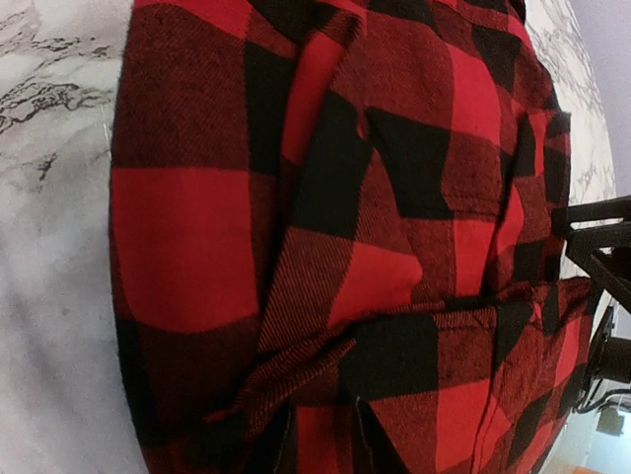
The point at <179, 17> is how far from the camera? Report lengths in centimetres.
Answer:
7.6 cm
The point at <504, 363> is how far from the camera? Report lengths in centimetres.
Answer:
12.6 cm
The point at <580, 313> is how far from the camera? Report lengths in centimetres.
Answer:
16.8 cm
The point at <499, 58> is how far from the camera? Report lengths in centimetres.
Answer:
14.9 cm
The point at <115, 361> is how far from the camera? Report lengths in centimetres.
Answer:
7.7 cm
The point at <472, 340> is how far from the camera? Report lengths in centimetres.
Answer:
11.7 cm
